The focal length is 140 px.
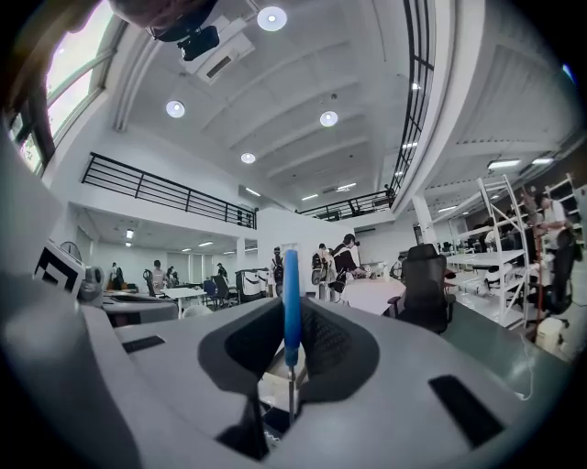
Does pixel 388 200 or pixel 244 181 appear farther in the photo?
pixel 244 181

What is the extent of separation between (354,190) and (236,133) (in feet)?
22.332

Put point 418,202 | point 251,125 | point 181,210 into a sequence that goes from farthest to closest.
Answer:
point 251,125 > point 181,210 > point 418,202

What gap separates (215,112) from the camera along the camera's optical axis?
3262mm

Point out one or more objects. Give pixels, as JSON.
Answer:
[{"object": "screwdriver", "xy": [290, 274]}]

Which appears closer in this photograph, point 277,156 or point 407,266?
point 407,266

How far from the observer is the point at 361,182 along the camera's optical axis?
24.400 feet

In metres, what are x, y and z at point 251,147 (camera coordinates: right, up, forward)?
(-1.802, 3.470, 5.121)

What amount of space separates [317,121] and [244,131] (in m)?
2.718

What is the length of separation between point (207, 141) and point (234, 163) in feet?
4.665

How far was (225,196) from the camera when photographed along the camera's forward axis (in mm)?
5110

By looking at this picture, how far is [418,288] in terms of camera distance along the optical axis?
3.648 ft

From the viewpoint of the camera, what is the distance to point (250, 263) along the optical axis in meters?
7.417

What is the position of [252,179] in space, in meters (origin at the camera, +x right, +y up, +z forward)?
(-2.035, 2.502, 6.264)

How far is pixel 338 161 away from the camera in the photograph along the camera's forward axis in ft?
19.882

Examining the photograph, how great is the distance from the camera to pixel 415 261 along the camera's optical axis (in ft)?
3.992

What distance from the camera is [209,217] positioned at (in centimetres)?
409.1

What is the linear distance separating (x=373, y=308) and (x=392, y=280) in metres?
0.415
